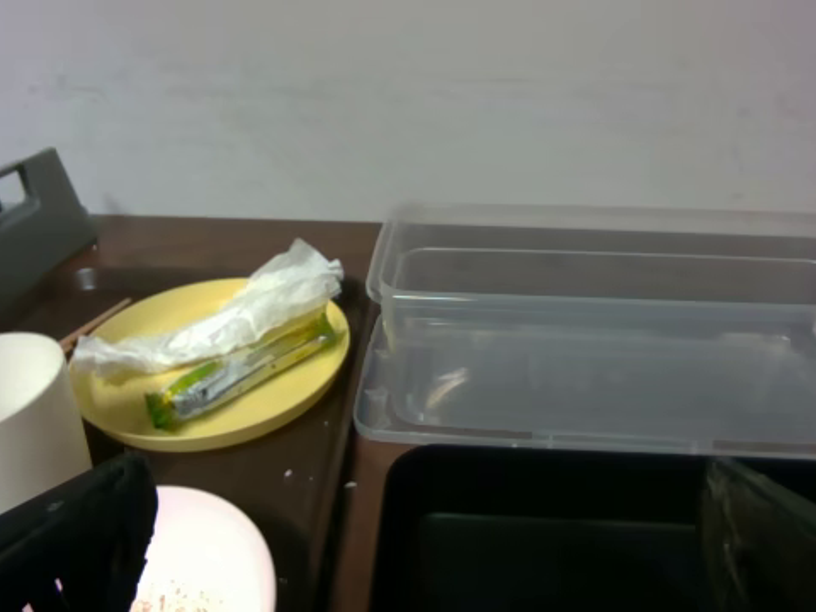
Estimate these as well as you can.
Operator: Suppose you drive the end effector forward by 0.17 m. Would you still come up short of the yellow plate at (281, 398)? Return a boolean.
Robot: true
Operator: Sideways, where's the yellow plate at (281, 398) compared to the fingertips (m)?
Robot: left: 0.09 m
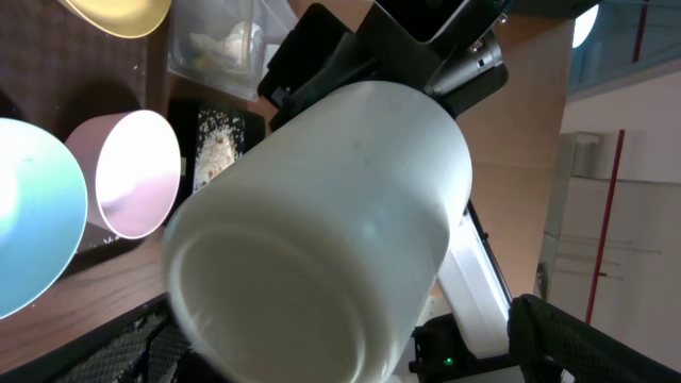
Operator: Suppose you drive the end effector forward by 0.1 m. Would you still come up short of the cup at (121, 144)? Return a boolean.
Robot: true
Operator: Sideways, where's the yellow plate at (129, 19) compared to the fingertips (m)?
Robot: left: 0.21 m
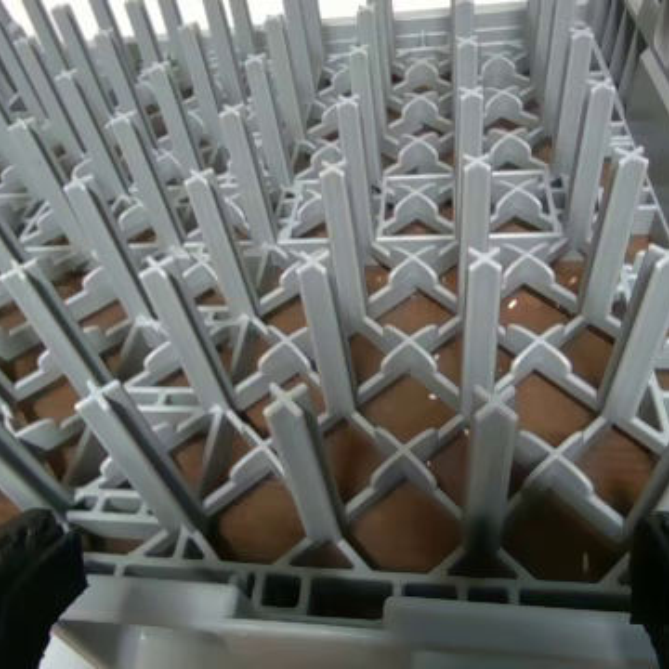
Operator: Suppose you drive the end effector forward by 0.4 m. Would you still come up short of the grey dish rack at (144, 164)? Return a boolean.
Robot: false
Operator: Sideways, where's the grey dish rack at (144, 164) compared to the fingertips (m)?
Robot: left: 0.10 m
